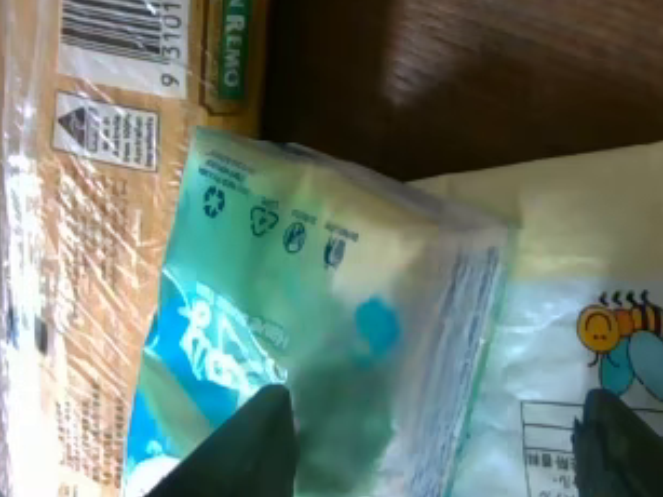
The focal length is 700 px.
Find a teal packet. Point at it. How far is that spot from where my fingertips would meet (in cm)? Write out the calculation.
Where the fingertips would meet: at (430, 423), depth ≈ 9.5 cm
Teal packet: at (290, 364), depth ≈ 9.2 cm
Ahead = object depth - fingertip depth = 9.2 - 9.5 = -0.3 cm
Right of the fingertips ≈ -1.8 cm
Down from the fingertips ≈ -0.9 cm
Straight-line distance = √(ahead² + right² + down²) = √((-0.3)² + (-1.8)² + (-0.9)²) = 2.0 cm
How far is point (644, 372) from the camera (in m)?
0.098
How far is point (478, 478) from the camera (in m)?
0.113
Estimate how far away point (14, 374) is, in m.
0.156
